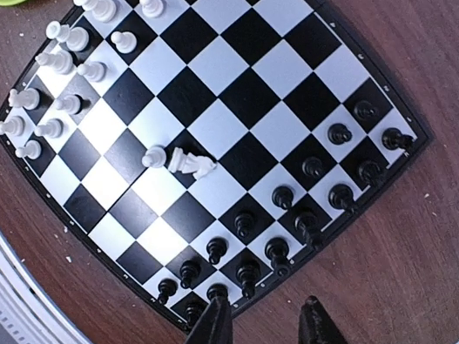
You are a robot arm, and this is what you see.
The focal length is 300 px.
Operator: In the gripper's own frame, what is the left/right and up/down move toward the pawn located at x=30, y=151? In centimeters, please.
Robot: Left 19.0 cm and up 1.0 cm.
Operator: left/right distance from the fingertips to the board located at x=241, y=78
In centimeters, please.
Robot: Left 1.6 cm.
Operator: Going 20 cm along the direction the fingers point: short of the pawn located at x=30, y=151 still? Reply YES or NO.
Robot: NO.
Operator: up or down in the cam view to aim at the board located at x=241, y=78
Robot: Up.
Operator: Give me the range from the camera to the board located at x=241, y=78. In centimeters, please.
Robot: Approximately 20.4 cm.
